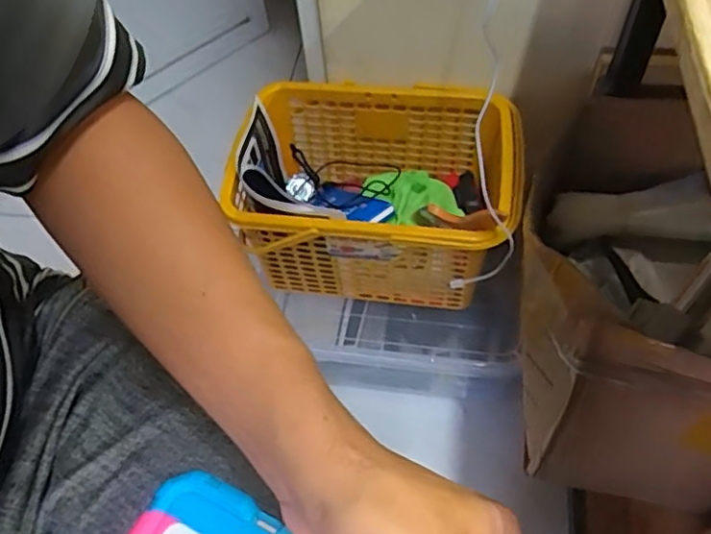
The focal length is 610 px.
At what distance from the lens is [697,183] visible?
71.4cm

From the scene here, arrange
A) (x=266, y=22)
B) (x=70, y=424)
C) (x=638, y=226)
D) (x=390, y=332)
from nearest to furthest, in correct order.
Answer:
(x=70, y=424) < (x=638, y=226) < (x=390, y=332) < (x=266, y=22)

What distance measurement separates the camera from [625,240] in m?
0.730

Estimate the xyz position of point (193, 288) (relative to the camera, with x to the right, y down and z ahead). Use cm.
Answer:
(-7.2, 1.0, 27.2)

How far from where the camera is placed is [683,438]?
1.836ft

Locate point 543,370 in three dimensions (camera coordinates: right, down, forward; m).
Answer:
(0.195, 0.107, 0.632)

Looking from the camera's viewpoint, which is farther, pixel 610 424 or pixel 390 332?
pixel 390 332

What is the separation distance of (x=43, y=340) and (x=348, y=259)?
449 mm

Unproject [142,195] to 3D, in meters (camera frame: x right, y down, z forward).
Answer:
(-0.101, -0.034, 0.290)

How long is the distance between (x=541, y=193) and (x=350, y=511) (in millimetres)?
659

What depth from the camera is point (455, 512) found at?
23.4 centimetres

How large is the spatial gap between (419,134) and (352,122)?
97 mm

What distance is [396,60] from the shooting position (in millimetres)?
871

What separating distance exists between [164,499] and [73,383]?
3.83 inches

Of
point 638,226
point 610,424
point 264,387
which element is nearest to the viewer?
point 264,387

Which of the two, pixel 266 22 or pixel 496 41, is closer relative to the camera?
pixel 496 41

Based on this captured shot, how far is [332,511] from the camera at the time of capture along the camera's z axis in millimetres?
229

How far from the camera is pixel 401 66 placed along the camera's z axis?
87.2 centimetres

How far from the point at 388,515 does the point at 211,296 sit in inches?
4.67

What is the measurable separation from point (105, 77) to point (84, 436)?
18.3 centimetres

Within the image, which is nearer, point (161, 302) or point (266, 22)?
point (161, 302)

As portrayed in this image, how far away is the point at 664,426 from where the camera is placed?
55.8cm

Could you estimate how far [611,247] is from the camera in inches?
28.72
